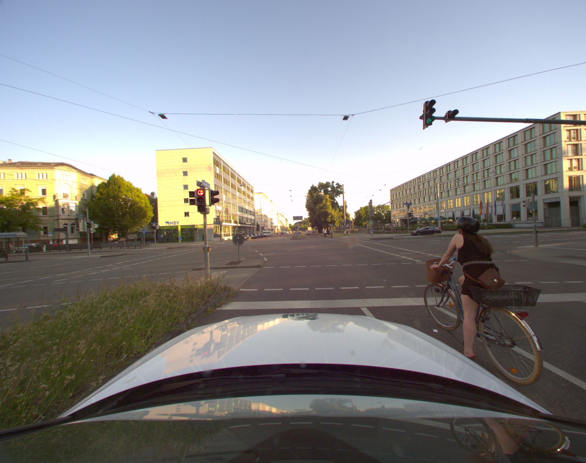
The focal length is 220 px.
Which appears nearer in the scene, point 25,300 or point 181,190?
point 25,300

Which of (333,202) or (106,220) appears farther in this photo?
(333,202)

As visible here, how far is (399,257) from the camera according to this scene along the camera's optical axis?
12.0 metres

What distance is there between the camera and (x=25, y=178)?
43236 mm

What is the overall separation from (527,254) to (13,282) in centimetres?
2562

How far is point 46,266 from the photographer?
15.5 m

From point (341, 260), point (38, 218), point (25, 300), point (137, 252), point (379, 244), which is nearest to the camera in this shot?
point (25, 300)

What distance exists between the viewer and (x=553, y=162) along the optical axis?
151 feet

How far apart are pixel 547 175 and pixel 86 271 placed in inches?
2949

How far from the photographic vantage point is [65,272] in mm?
12483

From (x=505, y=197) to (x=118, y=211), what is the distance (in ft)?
276

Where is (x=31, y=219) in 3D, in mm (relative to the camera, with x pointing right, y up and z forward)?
(-47041, 1873, 38849)

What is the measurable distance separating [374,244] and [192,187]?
4804 cm

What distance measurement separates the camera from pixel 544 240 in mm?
17516

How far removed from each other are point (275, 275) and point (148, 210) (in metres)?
56.7

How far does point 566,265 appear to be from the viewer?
852cm

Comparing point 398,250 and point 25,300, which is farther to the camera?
point 398,250

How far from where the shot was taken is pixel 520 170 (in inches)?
2063

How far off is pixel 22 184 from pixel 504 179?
10823 cm

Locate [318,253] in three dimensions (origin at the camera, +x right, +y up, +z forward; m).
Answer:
(1.48, -1.56, 15.04)

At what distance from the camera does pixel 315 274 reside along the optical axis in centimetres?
788

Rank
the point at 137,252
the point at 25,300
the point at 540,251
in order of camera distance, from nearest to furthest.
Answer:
the point at 25,300, the point at 540,251, the point at 137,252

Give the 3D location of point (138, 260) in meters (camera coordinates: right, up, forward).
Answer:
(-11.59, -2.19, 16.03)
